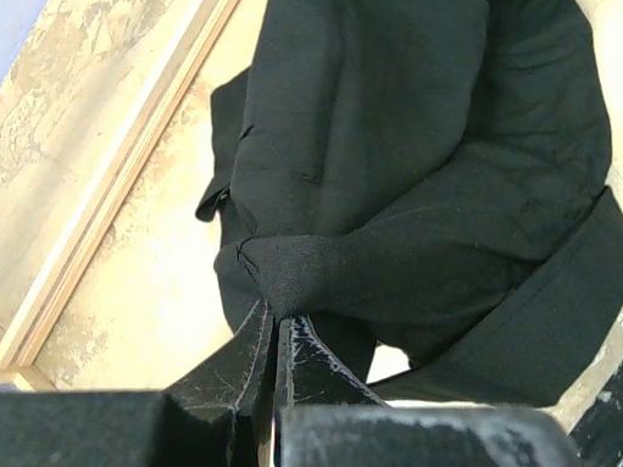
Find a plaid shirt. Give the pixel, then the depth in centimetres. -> This photo doesn't show any plaid shirt.
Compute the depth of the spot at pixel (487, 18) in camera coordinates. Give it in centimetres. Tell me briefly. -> 29.9 centimeters, roughly.
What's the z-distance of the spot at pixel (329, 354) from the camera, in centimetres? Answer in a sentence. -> I'd estimate 9.8 centimeters.
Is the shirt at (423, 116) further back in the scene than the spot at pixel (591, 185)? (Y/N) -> N
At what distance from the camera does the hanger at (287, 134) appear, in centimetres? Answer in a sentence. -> I can't find the hanger in this picture.
